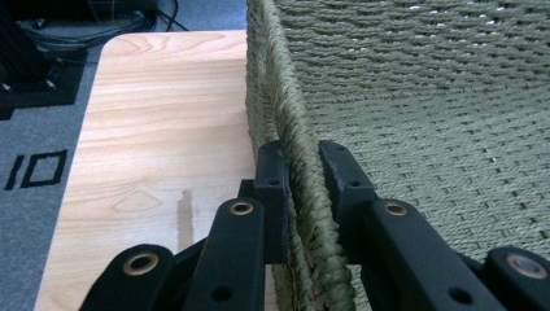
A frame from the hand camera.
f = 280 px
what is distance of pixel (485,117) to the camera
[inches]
9.7 inches
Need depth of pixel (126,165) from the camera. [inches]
8.0 inches
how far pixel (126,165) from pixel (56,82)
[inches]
44.3 inches
